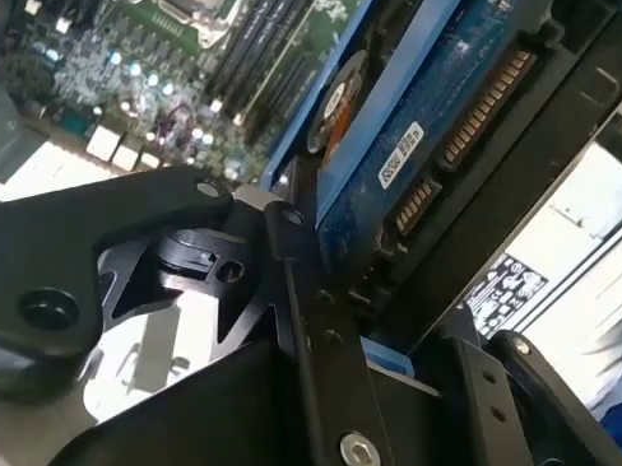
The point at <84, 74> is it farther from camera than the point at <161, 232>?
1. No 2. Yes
2
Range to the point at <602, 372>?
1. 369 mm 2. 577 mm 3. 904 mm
3
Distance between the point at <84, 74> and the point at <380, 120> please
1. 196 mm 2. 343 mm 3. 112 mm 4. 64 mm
2
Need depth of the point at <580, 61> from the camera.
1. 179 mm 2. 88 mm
2
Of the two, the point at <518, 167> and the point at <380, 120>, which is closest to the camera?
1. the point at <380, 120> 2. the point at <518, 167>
2
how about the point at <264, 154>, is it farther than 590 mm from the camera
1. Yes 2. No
2
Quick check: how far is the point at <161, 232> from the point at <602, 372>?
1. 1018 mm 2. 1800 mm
1
